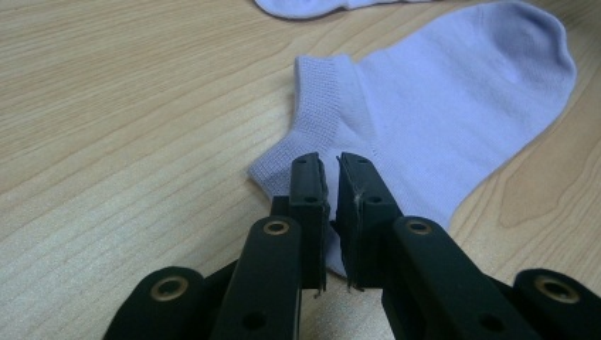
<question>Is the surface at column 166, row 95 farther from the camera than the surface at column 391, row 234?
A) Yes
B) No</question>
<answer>A</answer>
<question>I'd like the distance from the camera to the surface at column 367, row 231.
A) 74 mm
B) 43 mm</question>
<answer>A</answer>
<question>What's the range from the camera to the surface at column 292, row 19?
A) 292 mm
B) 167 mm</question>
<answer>B</answer>
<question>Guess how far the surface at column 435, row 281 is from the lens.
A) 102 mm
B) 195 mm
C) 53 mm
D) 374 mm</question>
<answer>C</answer>
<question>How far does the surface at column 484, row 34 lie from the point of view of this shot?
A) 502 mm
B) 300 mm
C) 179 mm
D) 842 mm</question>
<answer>C</answer>
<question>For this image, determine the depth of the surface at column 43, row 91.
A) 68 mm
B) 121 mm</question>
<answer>B</answer>
